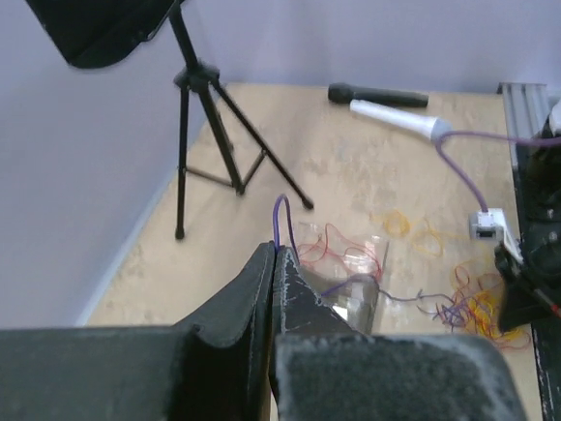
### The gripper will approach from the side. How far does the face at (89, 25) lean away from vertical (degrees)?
10 deg.

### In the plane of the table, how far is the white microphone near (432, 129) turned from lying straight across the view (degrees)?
38 deg.

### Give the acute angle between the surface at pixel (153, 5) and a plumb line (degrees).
67 deg.

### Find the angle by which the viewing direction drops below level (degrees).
52 deg.

